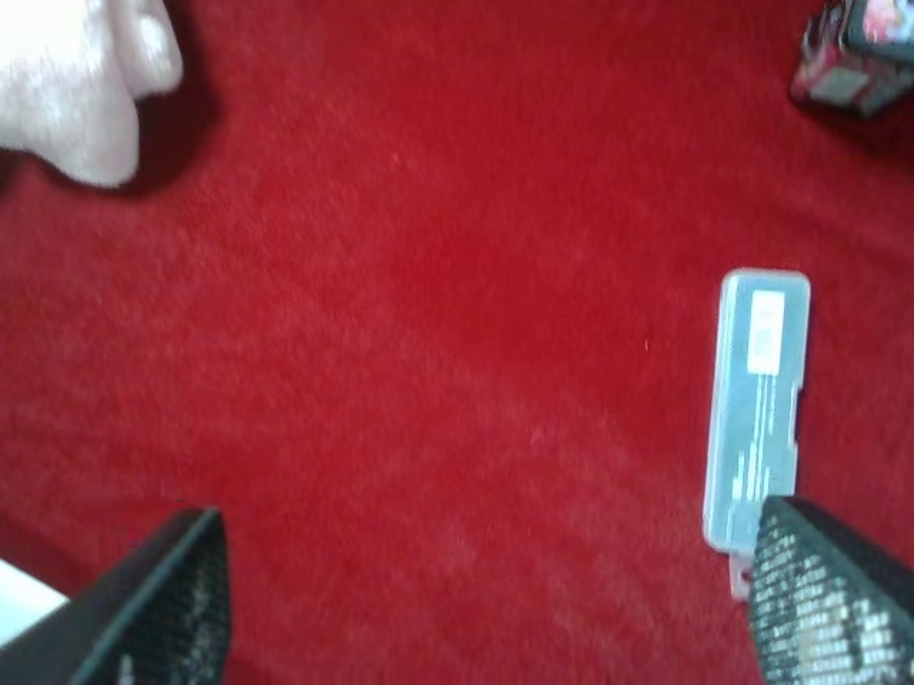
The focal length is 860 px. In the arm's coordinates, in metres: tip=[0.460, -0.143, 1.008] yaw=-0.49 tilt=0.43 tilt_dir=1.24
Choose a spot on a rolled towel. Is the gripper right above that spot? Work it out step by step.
Rolled towel: pixel (80, 79)
Going straight down, the gripper lands at: (507, 434)
Gap right in the image ≈ -0.173 m
Gap up in the image ≈ 0.152 m
Image right, in the arm's axes = (cos(yaw), sin(yaw)) = (cos(-0.49), sin(-0.49)) = (0.882, -0.471)
Image up, in the arm's axes = (-sin(yaw), cos(yaw)) = (0.471, 0.882)
Move = gap right × image right + gap up × image up = -0.173 × (0.882, -0.471) + 0.152 × (0.471, 0.882) = (-0.081, 0.216) m
Goal = tip + move = (0.460, -0.143) + (-0.081, 0.216) = (0.379, 0.073) m
Distance to move = √((-0.081)² + 0.216²) = 0.231 m
Lined up (within 0.02 m)? 0.231 ≥ 0.02, so no
